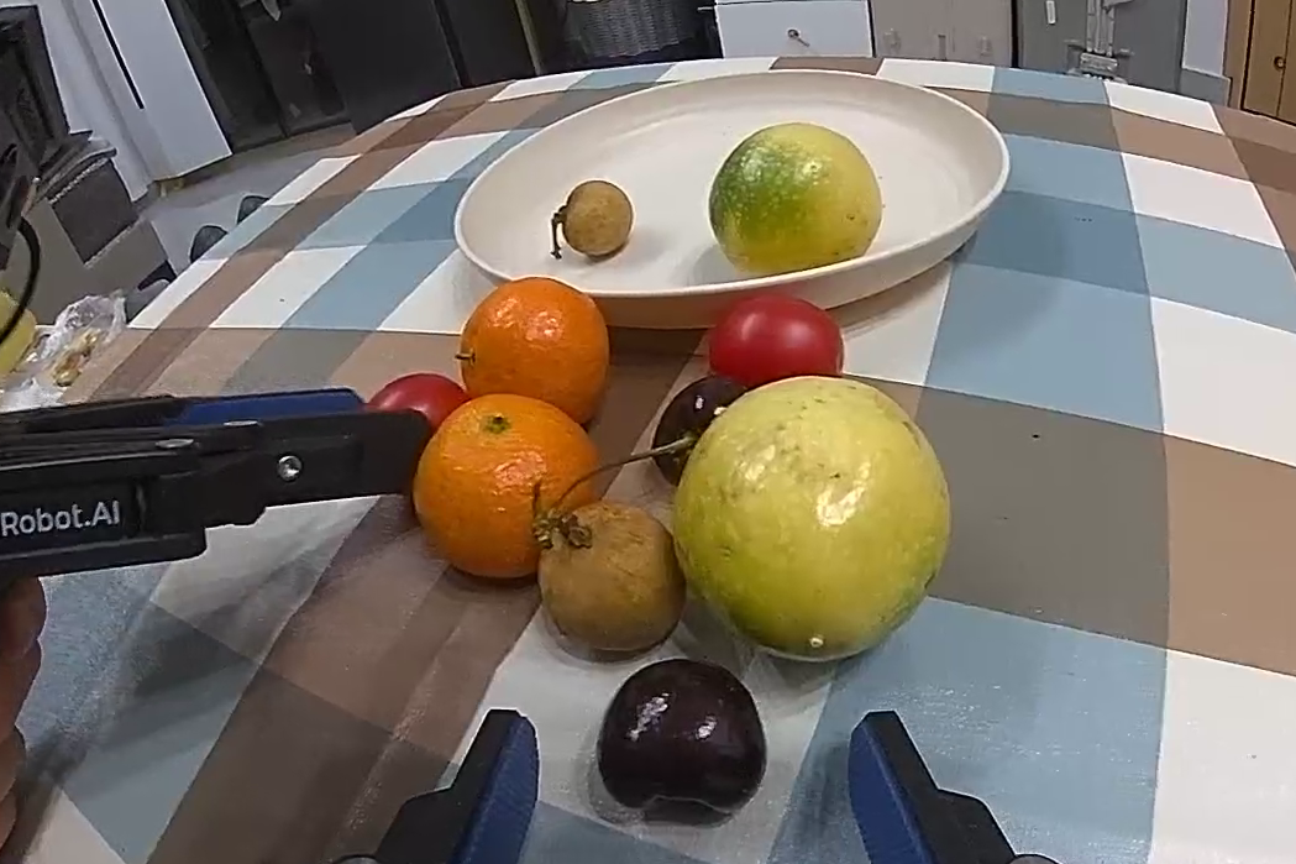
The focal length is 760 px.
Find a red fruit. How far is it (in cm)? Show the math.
Location: (766, 335)
Edges: (708, 347), (839, 327)
Size in pixels = sqrt((839 - 708)^2 + (347 - 327)^2) = 133 px
Physical size: about 3.1 cm
Distance from the camera = focal length * physical size / size in pixels = 760 * 3.1 / 133 = 17.7 cm
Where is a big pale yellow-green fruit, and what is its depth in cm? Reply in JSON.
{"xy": [814, 497], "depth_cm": 11.1}
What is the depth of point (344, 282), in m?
0.298
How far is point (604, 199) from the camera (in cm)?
23.5
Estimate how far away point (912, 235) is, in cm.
22.9
